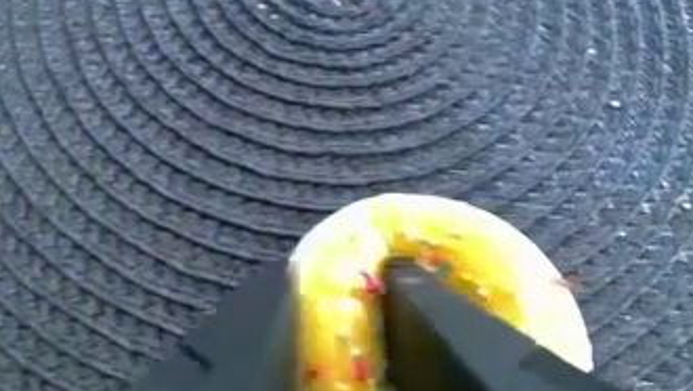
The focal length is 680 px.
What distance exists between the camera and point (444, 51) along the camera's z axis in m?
0.139

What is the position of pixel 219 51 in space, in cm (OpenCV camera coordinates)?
(-2.6, -2.9, 13.3)

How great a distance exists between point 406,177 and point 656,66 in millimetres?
62

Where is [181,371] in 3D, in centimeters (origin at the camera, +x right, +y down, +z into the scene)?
(-1.7, 1.8, 6.8)

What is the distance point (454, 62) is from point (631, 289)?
53 mm

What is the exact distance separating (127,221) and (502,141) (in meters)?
0.070

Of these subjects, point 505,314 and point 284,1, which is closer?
point 505,314

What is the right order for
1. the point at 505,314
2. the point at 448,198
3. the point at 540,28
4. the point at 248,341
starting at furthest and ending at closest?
the point at 540,28, the point at 448,198, the point at 505,314, the point at 248,341

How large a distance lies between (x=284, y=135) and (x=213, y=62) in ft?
0.070

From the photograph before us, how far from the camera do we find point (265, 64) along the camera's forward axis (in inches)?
5.21

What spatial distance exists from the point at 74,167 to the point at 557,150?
0.292 ft

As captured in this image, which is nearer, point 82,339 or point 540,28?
point 82,339

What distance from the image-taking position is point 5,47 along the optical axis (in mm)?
127

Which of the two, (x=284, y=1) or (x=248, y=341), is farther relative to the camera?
(x=284, y=1)

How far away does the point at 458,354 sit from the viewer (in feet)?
0.244

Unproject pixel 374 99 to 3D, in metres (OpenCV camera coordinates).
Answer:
(0.005, -0.018, 0.131)

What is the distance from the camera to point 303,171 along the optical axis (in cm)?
12.3

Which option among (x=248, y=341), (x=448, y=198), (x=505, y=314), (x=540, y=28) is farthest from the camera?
(x=540, y=28)

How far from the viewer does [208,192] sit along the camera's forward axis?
119 mm

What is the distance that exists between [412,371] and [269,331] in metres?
0.021

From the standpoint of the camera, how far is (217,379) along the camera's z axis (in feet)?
0.218

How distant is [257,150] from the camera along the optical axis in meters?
0.123

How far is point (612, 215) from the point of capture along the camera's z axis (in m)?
0.128
